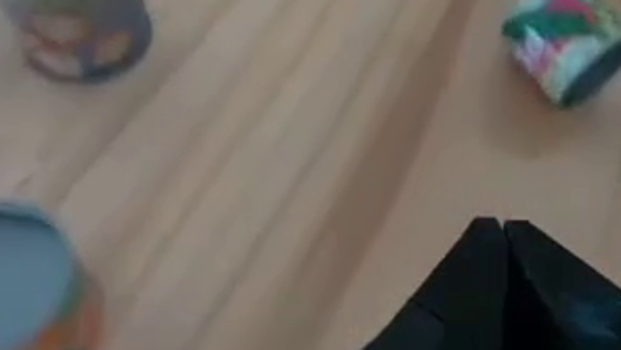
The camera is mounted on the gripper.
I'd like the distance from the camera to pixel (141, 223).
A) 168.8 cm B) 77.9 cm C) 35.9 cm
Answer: C
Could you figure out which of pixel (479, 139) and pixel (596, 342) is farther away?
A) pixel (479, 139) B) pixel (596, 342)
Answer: A
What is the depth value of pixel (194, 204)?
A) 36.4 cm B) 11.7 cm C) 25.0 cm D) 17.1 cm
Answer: A
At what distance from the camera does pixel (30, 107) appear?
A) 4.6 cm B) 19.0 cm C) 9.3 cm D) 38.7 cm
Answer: D
